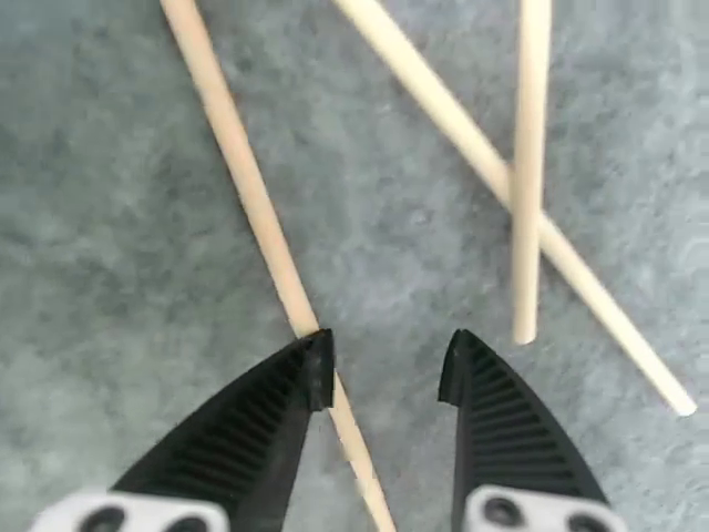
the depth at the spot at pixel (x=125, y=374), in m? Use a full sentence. The distance between the lens and the spot at pixel (x=125, y=374) is 0.120 metres.
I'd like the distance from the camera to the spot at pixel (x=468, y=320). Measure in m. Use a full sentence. The depth at the spot at pixel (x=468, y=320) is 0.143 metres.
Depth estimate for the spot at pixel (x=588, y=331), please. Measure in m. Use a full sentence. In this image, the depth of the spot at pixel (x=588, y=331) is roughly 0.158 metres.
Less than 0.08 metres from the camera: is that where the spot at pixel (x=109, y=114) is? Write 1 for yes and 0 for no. 0
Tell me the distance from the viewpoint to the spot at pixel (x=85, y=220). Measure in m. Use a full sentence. From the viewpoint of this photo, the spot at pixel (x=85, y=220) is 0.106 metres away.
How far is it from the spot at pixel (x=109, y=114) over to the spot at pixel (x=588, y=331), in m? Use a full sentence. The 3D distance between the spot at pixel (x=109, y=114) and the spot at pixel (x=588, y=331) comes to 0.145 metres.
